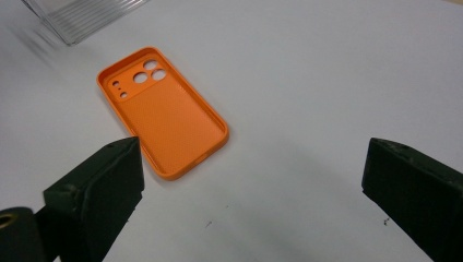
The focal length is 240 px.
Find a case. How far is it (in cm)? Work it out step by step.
Location: (163, 115)
Opposite edges: (129, 131), (194, 88)
Span in pixels = √((194 − 129)² + (131 − 88)²) = 78 px
Physical span ≈ 7.5 cm
Distance from the camera = focal length × physical span ÷ span in pixels = 240 × 7.5 ÷ 78 = 23.1 cm
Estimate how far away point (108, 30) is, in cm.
31.7
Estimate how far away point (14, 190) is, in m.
0.21
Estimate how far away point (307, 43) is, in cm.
27.6
